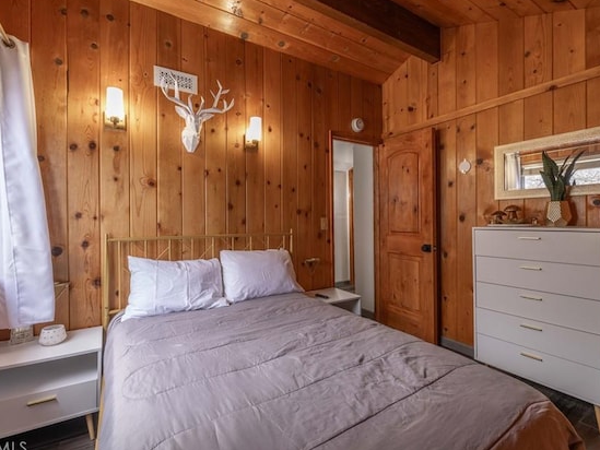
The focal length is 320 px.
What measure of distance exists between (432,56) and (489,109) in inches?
28.9

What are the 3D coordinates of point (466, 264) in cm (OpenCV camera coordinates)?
(146, 35, 283)

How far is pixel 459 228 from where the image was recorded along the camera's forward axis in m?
2.88

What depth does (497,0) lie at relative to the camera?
91.7 inches

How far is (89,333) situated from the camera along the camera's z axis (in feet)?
6.56

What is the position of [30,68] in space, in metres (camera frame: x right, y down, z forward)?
(-1.58, -0.91, 1.85)

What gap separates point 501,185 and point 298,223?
1.70 metres

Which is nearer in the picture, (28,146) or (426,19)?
(28,146)

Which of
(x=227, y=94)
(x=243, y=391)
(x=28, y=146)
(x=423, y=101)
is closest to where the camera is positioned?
(x=243, y=391)

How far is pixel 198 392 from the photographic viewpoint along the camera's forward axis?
1.04m

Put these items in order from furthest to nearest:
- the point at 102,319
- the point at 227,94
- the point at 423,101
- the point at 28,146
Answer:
1. the point at 423,101
2. the point at 227,94
3. the point at 102,319
4. the point at 28,146

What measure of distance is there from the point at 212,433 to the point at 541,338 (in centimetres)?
214

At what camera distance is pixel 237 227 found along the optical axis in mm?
2663

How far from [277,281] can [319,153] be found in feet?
4.60

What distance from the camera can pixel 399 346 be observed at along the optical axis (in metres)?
1.41

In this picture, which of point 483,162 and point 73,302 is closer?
point 73,302

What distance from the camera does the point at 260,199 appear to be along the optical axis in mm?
2782

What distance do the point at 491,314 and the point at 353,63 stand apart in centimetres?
253

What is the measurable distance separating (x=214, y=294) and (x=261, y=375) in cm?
107

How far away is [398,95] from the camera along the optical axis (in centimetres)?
337

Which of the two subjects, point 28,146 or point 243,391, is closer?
point 243,391

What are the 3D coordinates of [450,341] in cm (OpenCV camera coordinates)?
(138, 107, 295)

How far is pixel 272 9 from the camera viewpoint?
246cm
